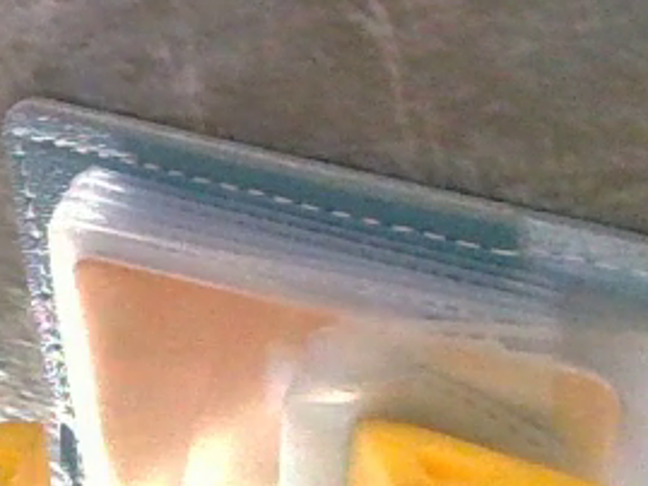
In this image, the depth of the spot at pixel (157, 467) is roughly 12.5 centimeters.
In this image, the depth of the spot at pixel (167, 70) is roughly 9.4 centimeters.
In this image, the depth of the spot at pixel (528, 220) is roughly 8.8 centimeters.
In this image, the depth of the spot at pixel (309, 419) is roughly 11.0 centimeters.
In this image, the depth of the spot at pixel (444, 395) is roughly 10.1 centimeters.
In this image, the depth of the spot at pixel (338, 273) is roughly 9.8 centimeters.
